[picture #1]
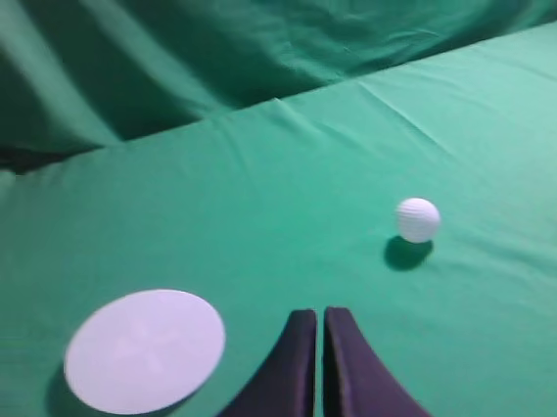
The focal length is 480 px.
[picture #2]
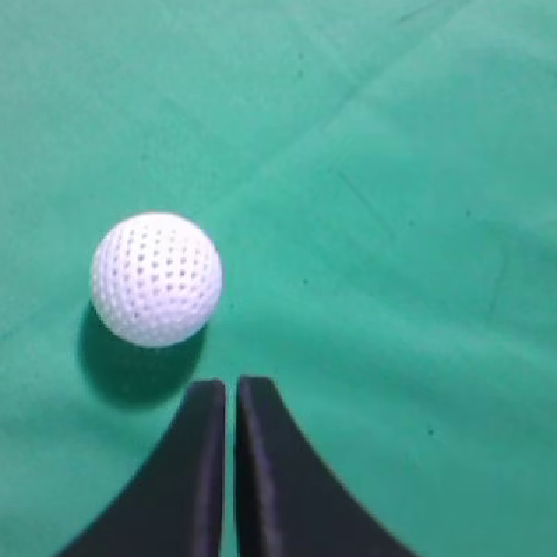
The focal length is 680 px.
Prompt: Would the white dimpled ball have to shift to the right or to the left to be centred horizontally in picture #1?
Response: Left.

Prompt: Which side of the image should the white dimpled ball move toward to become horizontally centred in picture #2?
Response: Right.

